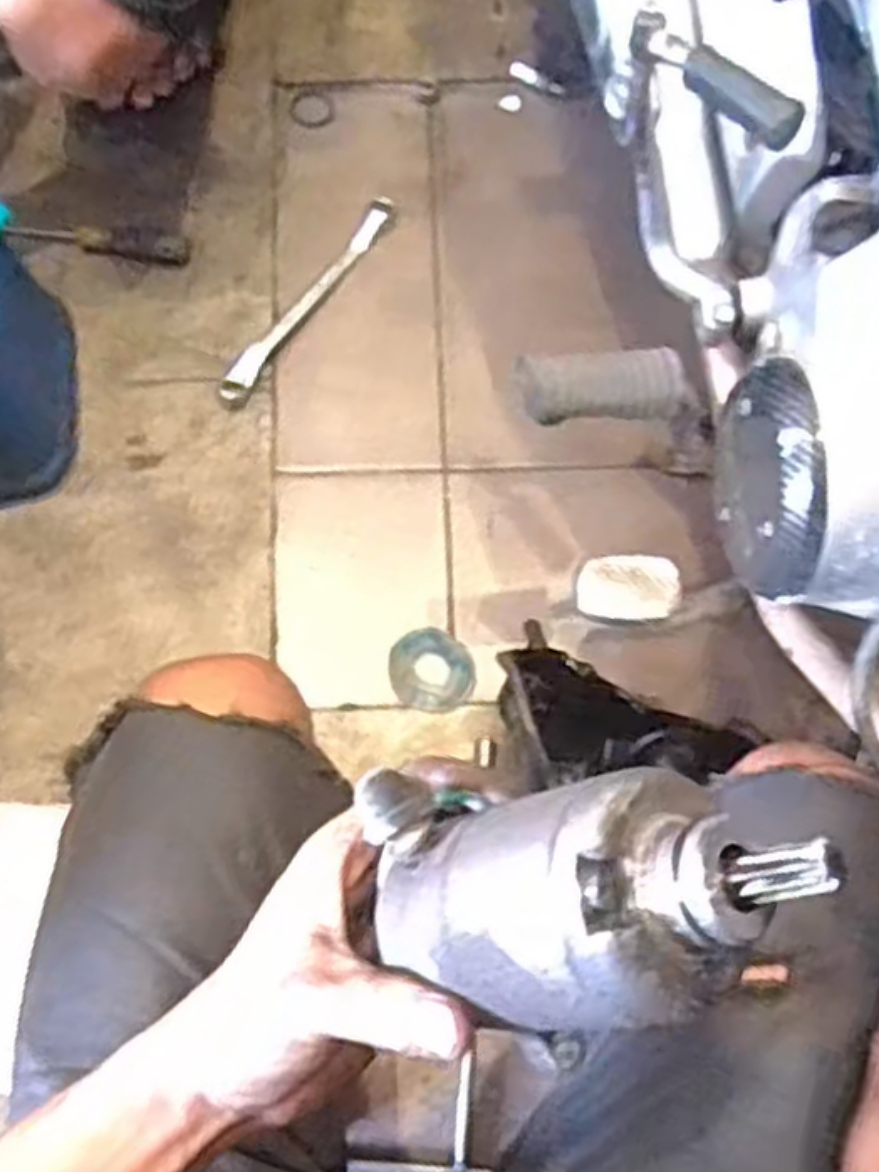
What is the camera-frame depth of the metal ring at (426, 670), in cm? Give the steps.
Edge pixels: (387, 669), (476, 669)
Physical size across the view ≈ 7.1 cm
Apparent size = 476 − 387 = 89 px
Focal length ≈ 1100 px
Distance from the camera = focal length × physical size / apparent size = 1100 × 7.1 / 89 = 87.8 cm
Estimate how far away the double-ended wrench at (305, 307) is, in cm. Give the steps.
Edge pixels: (391, 201), (224, 402)
Physical size across the view ≈ 22.9 cm
Apparent size = √((391 − 224)² + (402 − 201)²) = 261 px
Distance from the camera = focal length × physical size / apparent size = 1100 × 22.9 / 261 = 96.5 cm
